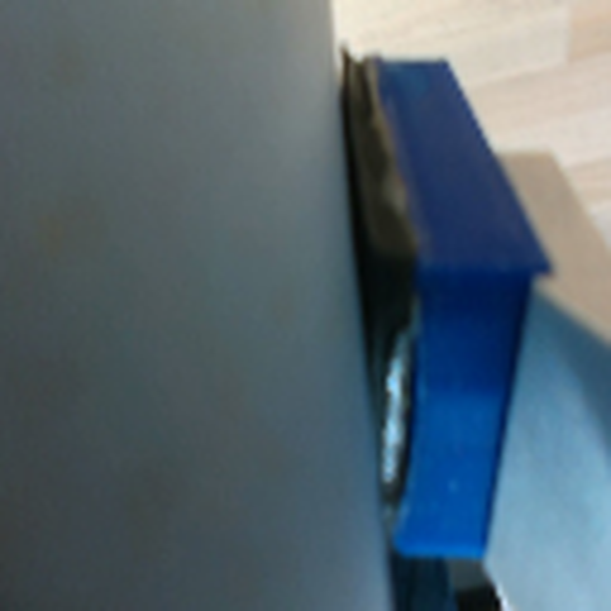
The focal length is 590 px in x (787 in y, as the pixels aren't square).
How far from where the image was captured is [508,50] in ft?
1.664

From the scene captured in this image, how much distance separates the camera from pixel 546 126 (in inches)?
20.87

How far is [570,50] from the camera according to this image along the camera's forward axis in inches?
19.85

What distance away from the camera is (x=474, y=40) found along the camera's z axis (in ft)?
1.667

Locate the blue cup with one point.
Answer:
(465,312)

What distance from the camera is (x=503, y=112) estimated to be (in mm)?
527
